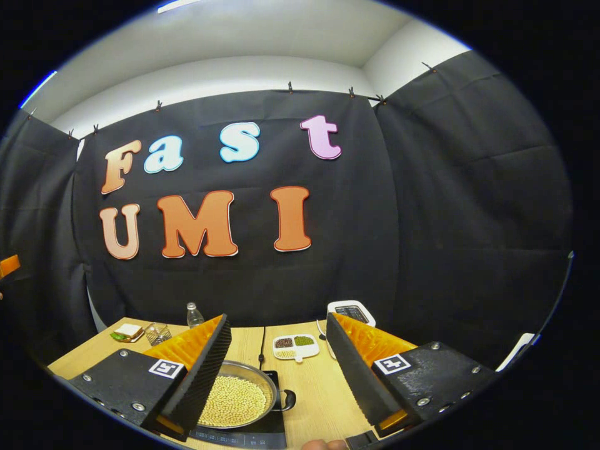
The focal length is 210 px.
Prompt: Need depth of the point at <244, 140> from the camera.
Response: around 31.5 inches

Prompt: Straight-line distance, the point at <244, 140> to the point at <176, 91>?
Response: around 27.1 inches

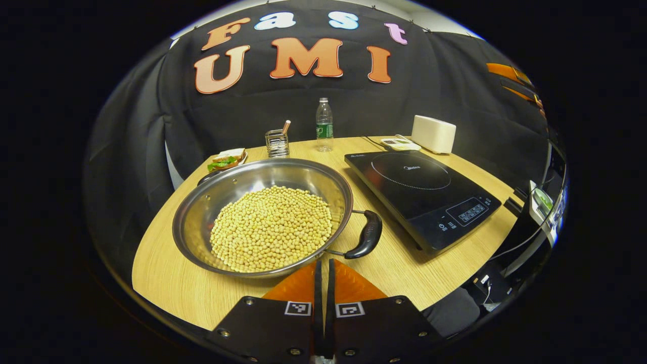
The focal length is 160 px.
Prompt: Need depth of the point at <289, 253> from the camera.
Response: around 7.6 inches

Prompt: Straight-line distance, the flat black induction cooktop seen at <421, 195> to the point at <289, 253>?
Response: around 9.6 inches

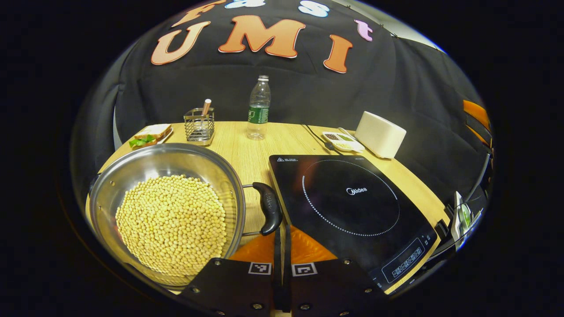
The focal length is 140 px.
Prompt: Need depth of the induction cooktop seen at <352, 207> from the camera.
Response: around 7.2 inches

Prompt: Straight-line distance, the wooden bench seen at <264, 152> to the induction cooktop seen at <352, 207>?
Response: around 11.3 inches

